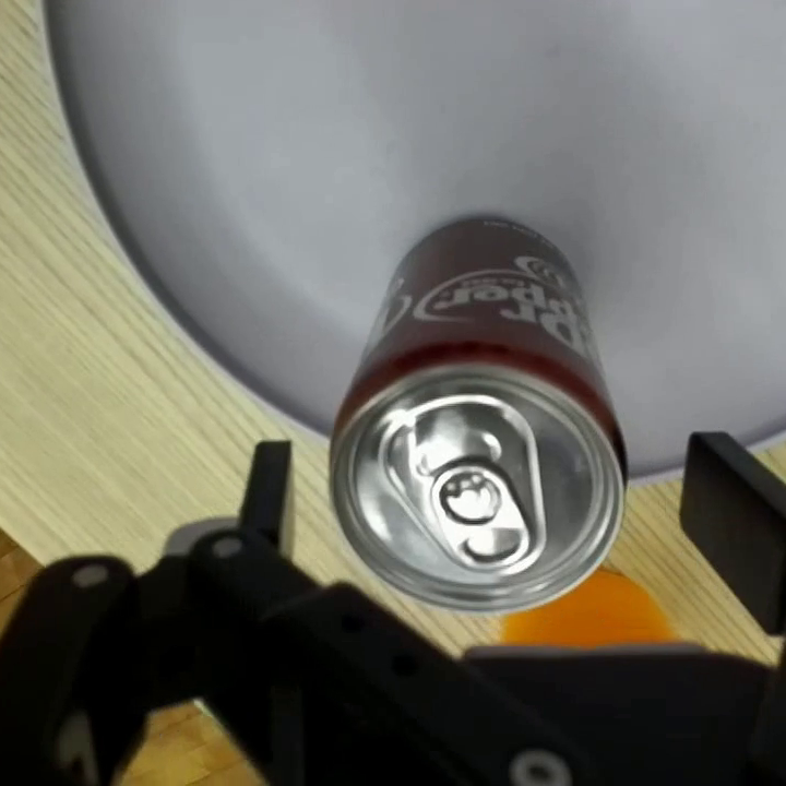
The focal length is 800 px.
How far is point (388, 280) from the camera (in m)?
0.242
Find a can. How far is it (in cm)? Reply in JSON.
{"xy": [477, 449], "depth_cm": 14.8}
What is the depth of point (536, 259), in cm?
20.4
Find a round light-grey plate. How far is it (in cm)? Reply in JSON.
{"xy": [763, 154], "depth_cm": 21.1}
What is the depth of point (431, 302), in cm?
17.6
